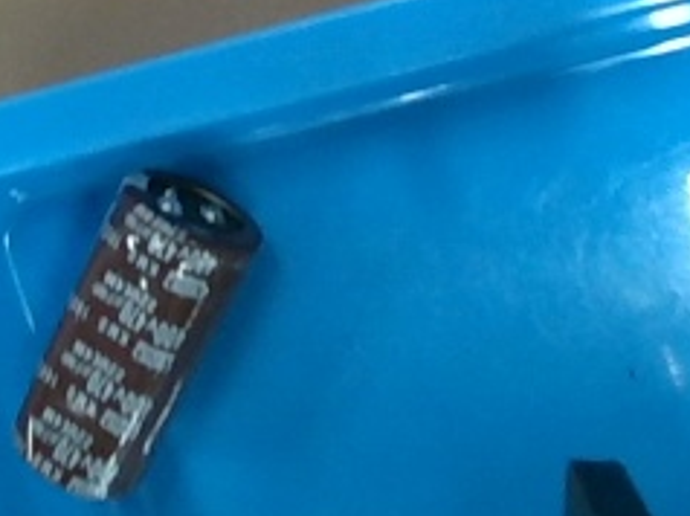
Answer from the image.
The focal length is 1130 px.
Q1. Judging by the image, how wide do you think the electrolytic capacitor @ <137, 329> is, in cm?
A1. Around 2.6 cm across.

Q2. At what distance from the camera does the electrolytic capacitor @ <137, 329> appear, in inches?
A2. It's roughly 8.4 in from the lens.

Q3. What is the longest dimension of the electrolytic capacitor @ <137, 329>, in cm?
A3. 6.6 cm.

